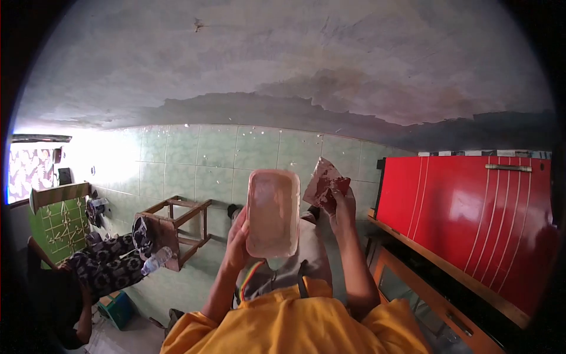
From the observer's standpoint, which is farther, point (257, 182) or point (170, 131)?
point (170, 131)

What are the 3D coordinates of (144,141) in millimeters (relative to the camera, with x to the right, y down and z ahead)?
(-1172, -352, 1129)

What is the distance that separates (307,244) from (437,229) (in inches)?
22.80

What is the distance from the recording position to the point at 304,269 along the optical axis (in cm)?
56.9

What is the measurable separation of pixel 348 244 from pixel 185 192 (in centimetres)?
120.5

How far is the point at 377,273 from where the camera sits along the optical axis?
1092 millimetres

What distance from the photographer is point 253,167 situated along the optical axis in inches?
47.28

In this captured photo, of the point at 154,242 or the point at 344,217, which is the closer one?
the point at 344,217

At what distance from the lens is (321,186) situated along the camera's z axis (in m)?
0.450

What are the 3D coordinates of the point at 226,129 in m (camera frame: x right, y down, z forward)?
(-0.417, -0.377, 1.177)

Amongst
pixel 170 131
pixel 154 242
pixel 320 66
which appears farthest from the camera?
pixel 170 131

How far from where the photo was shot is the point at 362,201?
1.277 m

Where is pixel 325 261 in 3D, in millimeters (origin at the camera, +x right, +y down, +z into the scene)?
(143, 285, 612)

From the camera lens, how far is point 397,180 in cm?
91.8

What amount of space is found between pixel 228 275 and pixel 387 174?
107.8cm

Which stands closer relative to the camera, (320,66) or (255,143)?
(320,66)

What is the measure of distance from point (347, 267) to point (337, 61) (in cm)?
50.0

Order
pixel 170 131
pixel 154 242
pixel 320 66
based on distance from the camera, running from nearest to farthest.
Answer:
pixel 320 66, pixel 154 242, pixel 170 131

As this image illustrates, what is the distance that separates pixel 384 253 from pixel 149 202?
1.820m

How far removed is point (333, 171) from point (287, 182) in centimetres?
12.6

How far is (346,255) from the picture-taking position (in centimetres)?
39.6

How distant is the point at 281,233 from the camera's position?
1.410 ft

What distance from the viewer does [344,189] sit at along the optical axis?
0.461 meters
